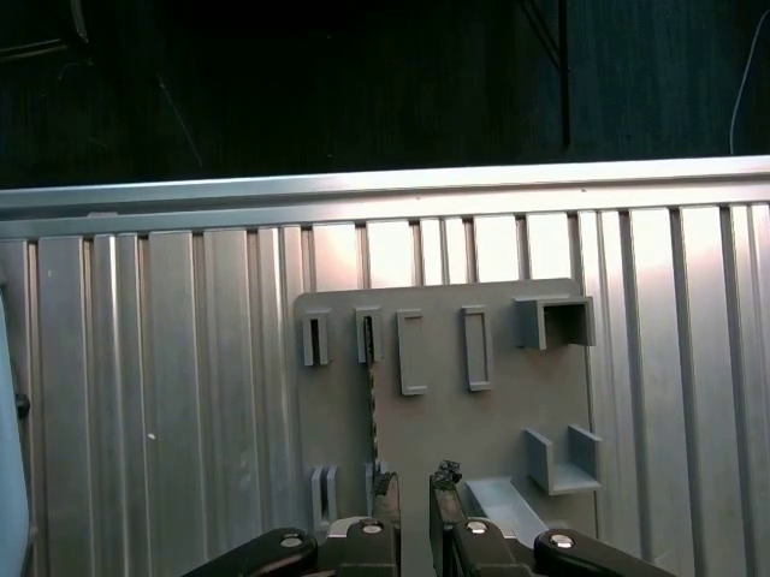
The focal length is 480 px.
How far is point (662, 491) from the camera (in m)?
0.352
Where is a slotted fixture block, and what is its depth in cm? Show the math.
Position in the image: (575, 475)
Endpoints: (528, 463), (599, 458)
Size in the image = sqrt((599 - 528)**2 + (463 - 458)**2) = 71 px
Actual size ~ 4.7 cm
Depth = focal length * actual size / size in the image = 480 * 4.7 / 71 = 31.8 cm
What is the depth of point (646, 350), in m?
0.355
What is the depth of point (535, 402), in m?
0.345
